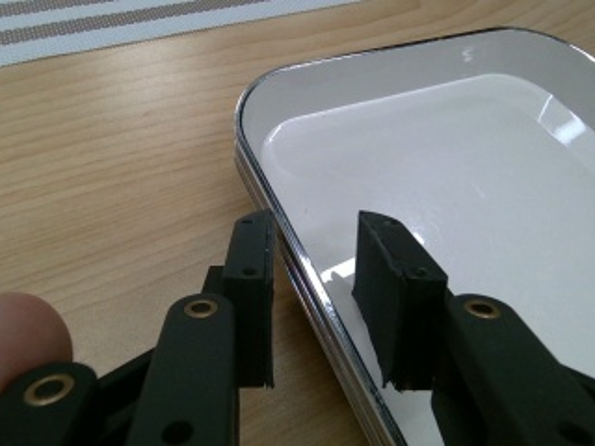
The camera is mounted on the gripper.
<question>Which is nearest the camera out of point (421, 23) and the tray at (489, 177)? Use a full sentence.</question>
<answer>In the depth comparison of point (421, 23) and the tray at (489, 177), the closer one is the tray at (489, 177).</answer>
<question>How much is the distance from the tray at (489, 177) to point (88, 112)? Use a full sentence.</question>
<answer>The real-world distance between the tray at (489, 177) and point (88, 112) is approximately 6.3 in.</answer>
<question>How far does point (8, 175) lie from the point of view of this shot? Use a full sentence.</question>
<answer>Judging by eye, point (8, 175) is 5.4 in from the camera.</answer>
<question>Estimate the camera's range to point (471, 398). Use a full sentence.</question>
<answer>Point (471, 398) appears at a camera distance of 2.4 in.</answer>
<question>ok so point (88, 112) and point (402, 374), which one is further away from the camera in this shot
Use a full sentence.</question>
<answer>Comparing point (88, 112) with point (402, 374), the object at greater depth is point (88, 112).</answer>
<question>How far off is point (173, 233) from point (8, 175)? Use a full sentence.</question>
<answer>The estimated distance from point (173, 233) to point (8, 175) is 2.5 in.</answer>
